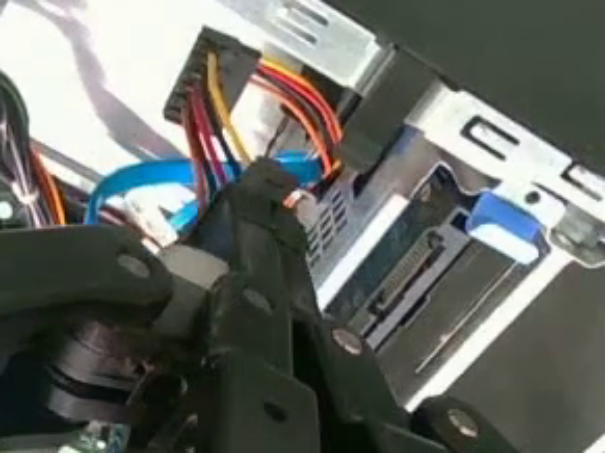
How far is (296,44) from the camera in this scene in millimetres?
166

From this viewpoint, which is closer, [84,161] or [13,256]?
[13,256]

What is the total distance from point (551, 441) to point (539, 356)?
50 millimetres

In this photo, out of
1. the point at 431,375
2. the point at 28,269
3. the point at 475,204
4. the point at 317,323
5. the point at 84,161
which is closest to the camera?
the point at 28,269

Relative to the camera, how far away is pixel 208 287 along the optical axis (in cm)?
11.9

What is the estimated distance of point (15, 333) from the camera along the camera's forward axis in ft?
0.307

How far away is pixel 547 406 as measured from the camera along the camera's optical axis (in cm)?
26.7

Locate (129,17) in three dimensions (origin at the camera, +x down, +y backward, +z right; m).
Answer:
(-0.083, -0.329, -0.069)

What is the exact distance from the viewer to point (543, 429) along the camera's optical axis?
0.260 meters

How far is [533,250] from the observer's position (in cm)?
19.5

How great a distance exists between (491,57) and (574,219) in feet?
0.180

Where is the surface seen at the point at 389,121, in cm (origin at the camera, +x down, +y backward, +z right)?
(-2.1, -17.4, 1.7)

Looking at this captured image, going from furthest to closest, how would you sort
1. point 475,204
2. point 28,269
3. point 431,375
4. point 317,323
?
point 431,375
point 475,204
point 317,323
point 28,269

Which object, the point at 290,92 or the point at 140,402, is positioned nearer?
the point at 140,402

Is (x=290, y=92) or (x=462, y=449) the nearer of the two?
(x=462, y=449)

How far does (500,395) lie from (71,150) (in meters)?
0.202

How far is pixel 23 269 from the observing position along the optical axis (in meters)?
0.095

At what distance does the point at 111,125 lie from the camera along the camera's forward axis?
1.147 ft

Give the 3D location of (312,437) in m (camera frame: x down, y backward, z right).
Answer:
(0.023, -0.089, 0.001)

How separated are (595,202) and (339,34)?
2.62 inches

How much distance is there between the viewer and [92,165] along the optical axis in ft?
1.175

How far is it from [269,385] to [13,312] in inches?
1.19

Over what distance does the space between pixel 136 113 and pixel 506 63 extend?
8.36 inches
